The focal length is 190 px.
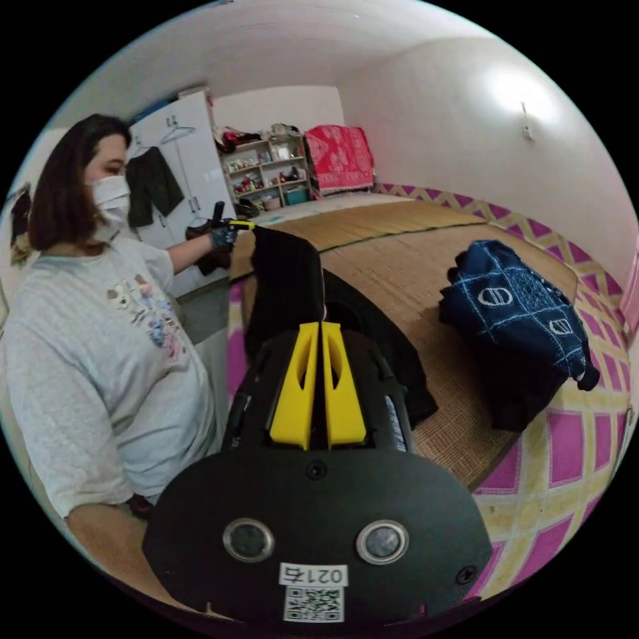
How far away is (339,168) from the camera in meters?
2.06

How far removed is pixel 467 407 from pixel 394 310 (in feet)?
0.96

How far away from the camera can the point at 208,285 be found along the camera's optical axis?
2390 millimetres

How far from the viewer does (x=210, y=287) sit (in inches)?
94.17

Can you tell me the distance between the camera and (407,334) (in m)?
0.41

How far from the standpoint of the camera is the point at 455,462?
0.664 feet

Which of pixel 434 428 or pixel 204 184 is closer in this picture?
pixel 434 428

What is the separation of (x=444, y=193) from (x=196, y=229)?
2.85 m

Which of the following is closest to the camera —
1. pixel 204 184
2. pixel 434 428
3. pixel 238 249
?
pixel 434 428

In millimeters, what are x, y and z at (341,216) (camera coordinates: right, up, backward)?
(145, 817, -1289)

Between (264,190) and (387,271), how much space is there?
2596 mm

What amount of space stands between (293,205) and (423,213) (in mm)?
1838

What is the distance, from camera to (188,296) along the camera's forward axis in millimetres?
2340

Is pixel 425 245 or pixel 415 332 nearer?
pixel 415 332

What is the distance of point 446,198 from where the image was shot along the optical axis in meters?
1.37

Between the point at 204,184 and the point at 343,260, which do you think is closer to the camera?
the point at 343,260

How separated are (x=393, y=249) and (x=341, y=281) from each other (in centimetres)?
33.9

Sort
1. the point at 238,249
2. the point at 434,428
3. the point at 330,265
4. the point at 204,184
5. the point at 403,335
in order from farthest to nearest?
the point at 204,184 > the point at 238,249 > the point at 330,265 > the point at 403,335 > the point at 434,428

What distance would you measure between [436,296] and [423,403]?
1.127 ft

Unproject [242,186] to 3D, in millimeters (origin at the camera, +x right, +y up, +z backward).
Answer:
(-1127, 1966, -2112)

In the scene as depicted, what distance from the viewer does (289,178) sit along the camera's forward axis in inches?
87.80

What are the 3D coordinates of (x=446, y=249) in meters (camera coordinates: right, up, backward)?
(0.572, 0.345, -0.712)

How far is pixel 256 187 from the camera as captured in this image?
7.065 ft
